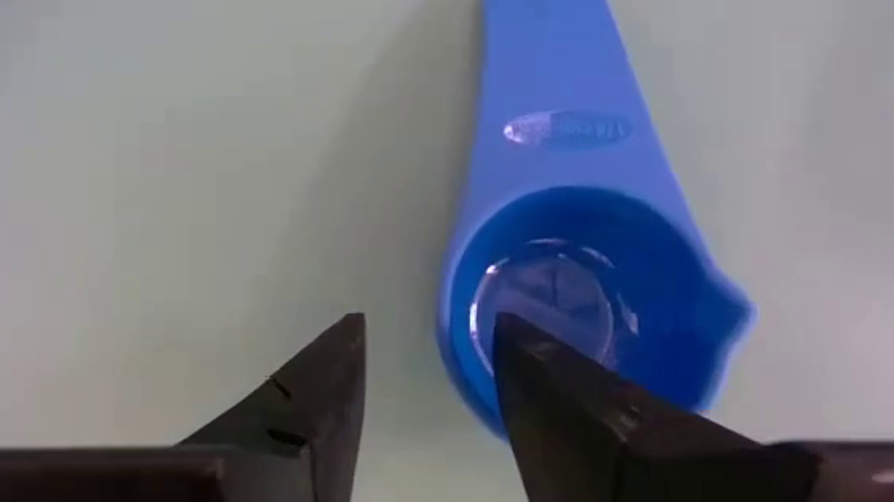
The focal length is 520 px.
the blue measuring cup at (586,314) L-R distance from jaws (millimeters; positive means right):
38
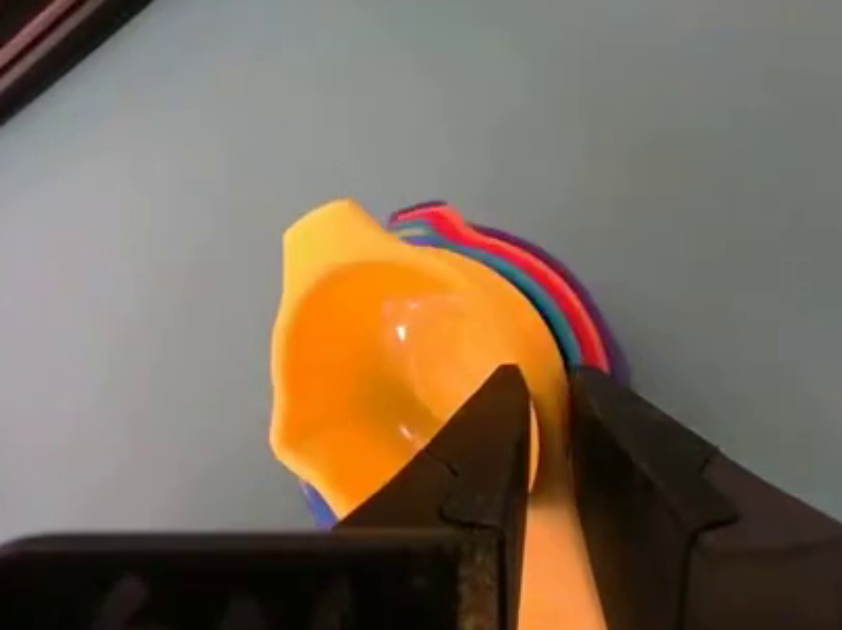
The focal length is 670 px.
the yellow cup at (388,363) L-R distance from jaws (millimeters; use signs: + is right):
-28
